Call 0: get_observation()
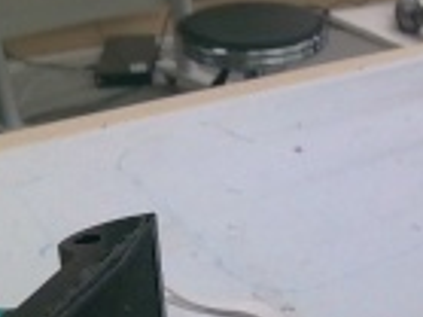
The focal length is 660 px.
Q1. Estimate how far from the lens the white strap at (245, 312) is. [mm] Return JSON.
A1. {"result_mm": 230}

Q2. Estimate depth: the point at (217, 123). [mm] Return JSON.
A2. {"result_mm": 426}

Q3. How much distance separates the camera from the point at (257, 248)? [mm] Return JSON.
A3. {"result_mm": 299}

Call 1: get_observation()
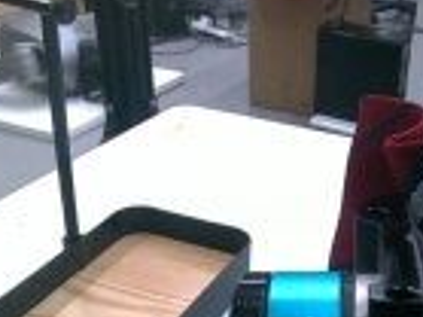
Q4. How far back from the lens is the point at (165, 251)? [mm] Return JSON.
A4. {"result_mm": 449}

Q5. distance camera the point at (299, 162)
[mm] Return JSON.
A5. {"result_mm": 588}

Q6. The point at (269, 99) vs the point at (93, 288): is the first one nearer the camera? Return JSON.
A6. {"result": false}

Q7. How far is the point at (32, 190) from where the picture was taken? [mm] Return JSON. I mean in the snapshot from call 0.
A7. {"result_mm": 364}

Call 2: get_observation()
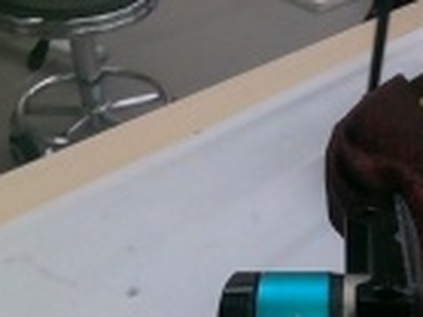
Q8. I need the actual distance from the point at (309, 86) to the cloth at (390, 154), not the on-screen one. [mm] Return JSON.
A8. {"result_mm": 393}

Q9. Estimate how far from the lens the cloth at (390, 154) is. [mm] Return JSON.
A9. {"result_mm": 116}

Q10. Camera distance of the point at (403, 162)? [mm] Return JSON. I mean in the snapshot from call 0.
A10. {"result_mm": 362}

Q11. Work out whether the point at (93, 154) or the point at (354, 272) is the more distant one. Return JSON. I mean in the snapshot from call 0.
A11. {"result": "point at (93, 154)"}

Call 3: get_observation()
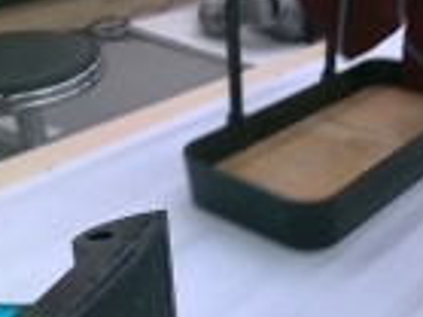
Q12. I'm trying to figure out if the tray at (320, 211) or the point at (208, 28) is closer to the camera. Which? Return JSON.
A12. {"result": "tray at (320, 211)"}

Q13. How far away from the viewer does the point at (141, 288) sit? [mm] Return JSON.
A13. {"result_mm": 92}

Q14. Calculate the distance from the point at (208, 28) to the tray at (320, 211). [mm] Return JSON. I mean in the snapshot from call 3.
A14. {"result_mm": 2388}

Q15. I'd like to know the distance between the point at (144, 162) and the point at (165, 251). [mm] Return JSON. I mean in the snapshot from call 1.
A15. {"result_mm": 165}

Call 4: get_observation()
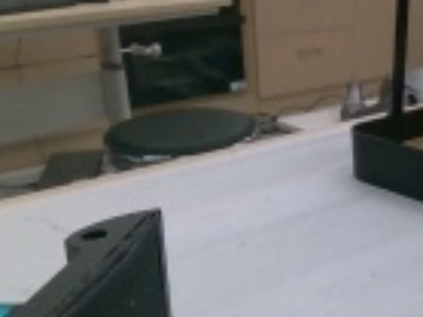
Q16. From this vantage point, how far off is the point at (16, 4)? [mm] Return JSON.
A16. {"result_mm": 1565}

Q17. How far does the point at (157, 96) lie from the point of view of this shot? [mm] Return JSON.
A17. {"result_mm": 2827}

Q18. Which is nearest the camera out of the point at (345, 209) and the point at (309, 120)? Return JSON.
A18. {"result": "point at (345, 209)"}

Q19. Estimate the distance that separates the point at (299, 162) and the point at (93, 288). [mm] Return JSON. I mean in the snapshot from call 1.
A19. {"result_mm": 239}

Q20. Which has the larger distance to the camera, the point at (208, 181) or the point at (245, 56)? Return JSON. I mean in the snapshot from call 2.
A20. {"result": "point at (245, 56)"}

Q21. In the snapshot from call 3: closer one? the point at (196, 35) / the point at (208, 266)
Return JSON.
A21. {"result": "point at (208, 266)"}

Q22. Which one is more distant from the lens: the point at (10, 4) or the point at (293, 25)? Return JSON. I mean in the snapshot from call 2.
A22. {"result": "point at (293, 25)"}

